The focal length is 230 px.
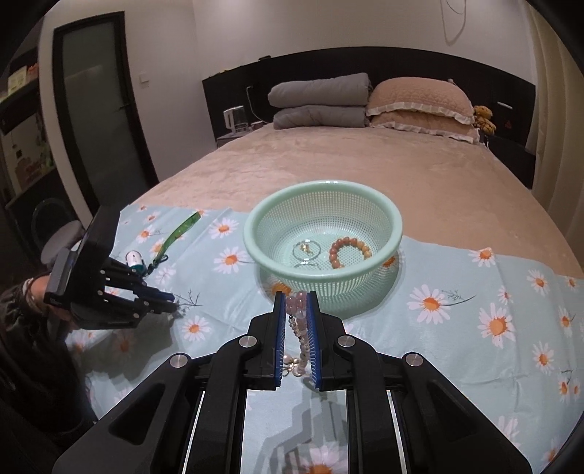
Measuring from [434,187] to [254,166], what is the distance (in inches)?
22.04

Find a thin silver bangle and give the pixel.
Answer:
(306, 252)

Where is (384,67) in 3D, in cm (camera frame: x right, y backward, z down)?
(64.6, -111.0, -122.1)

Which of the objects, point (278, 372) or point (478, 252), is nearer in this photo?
point (278, 372)

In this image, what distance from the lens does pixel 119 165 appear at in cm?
134.6

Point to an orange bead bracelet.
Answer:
(348, 250)

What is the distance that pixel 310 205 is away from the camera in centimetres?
38.1

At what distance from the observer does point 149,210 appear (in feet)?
1.974

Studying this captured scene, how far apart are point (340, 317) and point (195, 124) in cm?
233.1

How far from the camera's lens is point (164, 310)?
0.835 ft

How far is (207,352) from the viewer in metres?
0.235

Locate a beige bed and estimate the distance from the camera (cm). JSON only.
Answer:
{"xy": [328, 164], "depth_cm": 64.0}

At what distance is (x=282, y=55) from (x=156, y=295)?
76.00 inches

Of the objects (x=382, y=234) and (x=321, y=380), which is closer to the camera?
(x=321, y=380)

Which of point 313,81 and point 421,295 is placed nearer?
point 421,295

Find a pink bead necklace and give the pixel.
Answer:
(298, 321)

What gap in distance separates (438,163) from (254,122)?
4.891 ft

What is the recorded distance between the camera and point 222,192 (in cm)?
57.8

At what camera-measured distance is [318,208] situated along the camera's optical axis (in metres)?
0.383

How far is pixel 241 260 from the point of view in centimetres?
35.4

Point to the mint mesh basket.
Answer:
(255, 226)

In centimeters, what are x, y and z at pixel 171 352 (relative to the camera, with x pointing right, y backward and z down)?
(-15.4, -23.4, 14.2)
